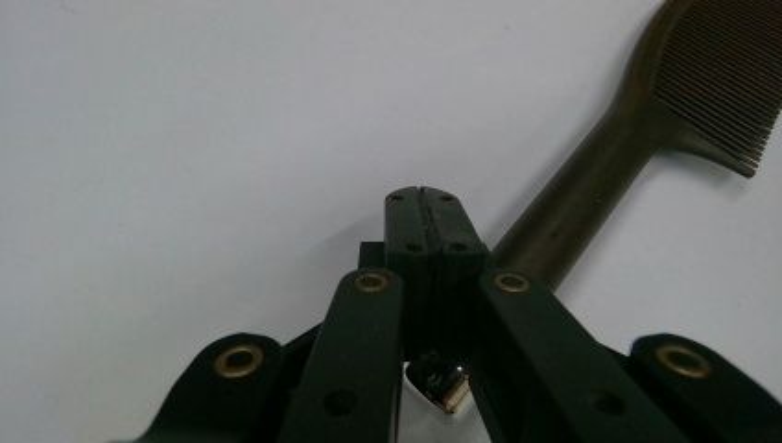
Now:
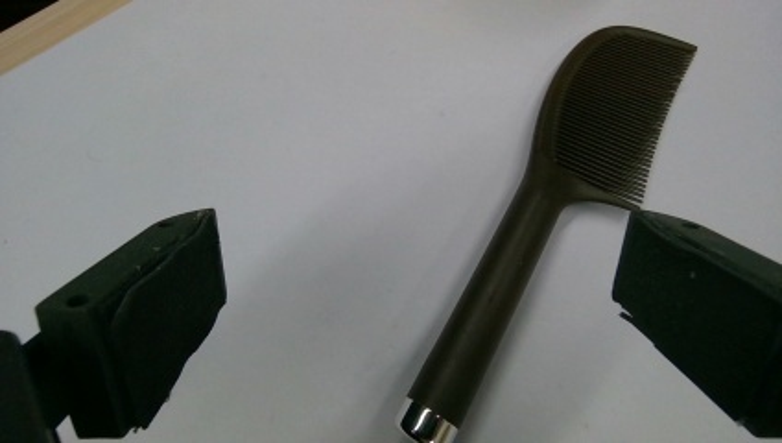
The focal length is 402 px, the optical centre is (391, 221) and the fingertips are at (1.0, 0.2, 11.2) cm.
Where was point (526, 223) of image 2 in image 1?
[609, 160]
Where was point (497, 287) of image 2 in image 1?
[563, 223]
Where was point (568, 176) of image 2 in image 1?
[670, 115]
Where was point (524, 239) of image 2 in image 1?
[605, 179]
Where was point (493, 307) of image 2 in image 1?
[556, 244]
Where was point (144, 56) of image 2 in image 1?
out of view
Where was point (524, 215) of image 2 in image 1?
[609, 150]
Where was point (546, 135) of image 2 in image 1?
[646, 64]
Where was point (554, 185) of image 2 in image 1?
[648, 123]
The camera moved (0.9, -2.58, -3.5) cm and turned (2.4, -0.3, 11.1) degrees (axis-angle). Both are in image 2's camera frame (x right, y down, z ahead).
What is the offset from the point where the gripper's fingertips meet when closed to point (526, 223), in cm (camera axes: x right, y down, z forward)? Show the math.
Match in image 1: (609, 160)
Lens distortion: small
With the camera's turn undone = (609, 160) rotated by (-2.4, 0.3, -11.1) degrees = (596, 136)
Shift in y = 136 - 223 = -87 px
Pixels from centre = 136 - 221 = -85 px
Depth = (focal length × move down - pixels from centre × move ahead) / shift = (402 × (-2.58) - (-85) × (-3.5)) / (-87) = (-1037.16 - 297.5) / (-87) = -1334.66 / (-87) = 15.3 cm
Right of the camera = (x - centre x) × depth / focal length = (526 - 391) × 15.3 / 402 = 5.1 cm
Down from the camera = (y - centre y) × depth / focal length = (223 - 221) × 15.3 / 402 = 0.1 cm
Offset = (right, down, depth) - fingertips = (5.1, 0.1, 15.3) - (1.0, 0.2, 11.2) = (4.1, -0.1, 4.1) cm
Between the fingers? no
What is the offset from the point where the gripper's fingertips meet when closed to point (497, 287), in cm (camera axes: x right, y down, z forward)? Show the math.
Match in image 1: (563, 223)
Lens distortion: small
With the camera's turn undone = (563, 223) rotated by (-2.4, 0.3, -11.1) degrees = (564, 206)
Shift in y = 206 - 287 = -81 px
Pixels from centre = 206 - 221 = -15 px
Depth = (focal length × move down - pixels from centre × move ahead) / shift = (402 × (-2.58) - (-15) × (-3.5)) / (-81) = (-1037.16 - 52.5) / (-81) = -1089.66 / (-81) = 13.5 cm
Right of the camera = (x - centre x) × depth / focal length = (497 - 391) × 13.5 / 402 = 3.6 cm
Down from the camera = (y - centre y) × depth / focal length = (287 - 221) × 13.5 / 402 = 2.2 cm
Offset = (right, down, depth) - fingertips = (3.6, 2.2, 13.5) - (1.0, 0.2, 11.2) = (2.6, 2.0, 2.3) cm
Between the fingers? no
